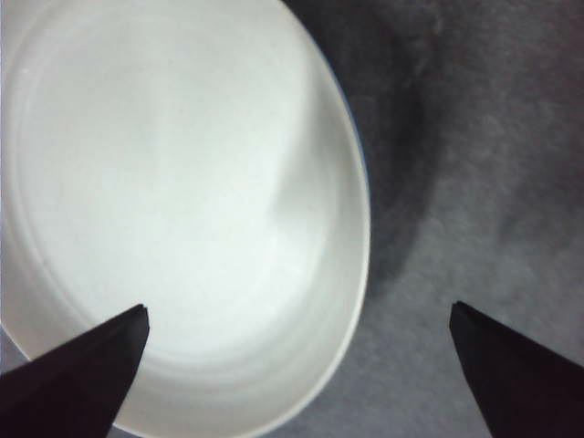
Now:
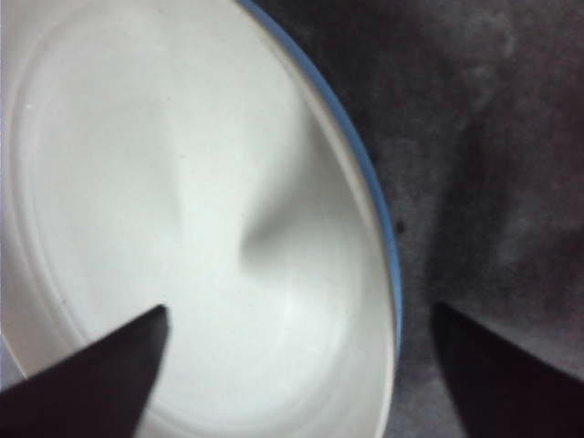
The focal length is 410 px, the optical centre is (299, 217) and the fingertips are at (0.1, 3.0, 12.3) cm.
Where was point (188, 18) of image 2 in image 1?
out of view
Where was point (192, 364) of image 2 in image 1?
[180, 306]
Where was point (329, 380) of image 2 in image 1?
[310, 294]
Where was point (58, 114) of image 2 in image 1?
[55, 78]
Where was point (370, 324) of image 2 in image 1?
[346, 237]
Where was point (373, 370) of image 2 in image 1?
[349, 273]
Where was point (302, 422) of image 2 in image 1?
[285, 337]
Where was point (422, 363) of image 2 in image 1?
[379, 280]
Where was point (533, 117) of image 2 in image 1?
[456, 77]
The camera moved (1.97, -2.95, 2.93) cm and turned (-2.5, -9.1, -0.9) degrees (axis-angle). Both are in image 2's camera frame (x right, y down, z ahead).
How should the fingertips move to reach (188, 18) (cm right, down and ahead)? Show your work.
Same point in image 1: out of view, so can't triangulate
Estimated depth ~ 12.2 cm
Right of the camera = (x - centre x) * depth / focal length = (188 - 299) * 12.2 / 410 = -3.3 cm
Down from the camera = (y - centre y) * depth / focal length = (18 - 217) * 12.2 / 410 = -5.9 cm
From the fingertips = (right, down, depth) - fingertips = (-3.3, -5.9, 12.2) - (0.1, 3.0, 12.3) = (-3.4, -8.9, -0.1) cm
Between the fingers? no
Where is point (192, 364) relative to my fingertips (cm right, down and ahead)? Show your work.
Same point in image 1: (180, 306)
Lens distortion: small
Corrected for the turn = (180, 306) rotated by (2.5, 9.1, 0.9) degrees = (248, 284)
Disparity in y = 284 - 364 = -80 px
Pixels from centre = 284 - 217 = 67 px
Depth = (focal length * move down - pixels from centre * move ahead) / disparity = (410 * (-2.95) - 67 * 2.93) / (-80) = (-1209.5 - 196.31) / (-80) = -1405.81 / (-80) = 17.6 cm
Right of the camera = (x - centre x) * depth / focal length = (192 - 299) * 17.6 / 410 = -4.6 cm
Down from the camera = (y - centre y) * depth / focal length = (364 - 217) * 17.6 / 410 = 6.3 cm
From the fingertips = (right, down, depth) - fingertips = (-4.6, 6.3, 17.6) - (0.1, 3.0, 12.3) = (-4.7, 3.3, 5.3) cm
Between the fingers? no
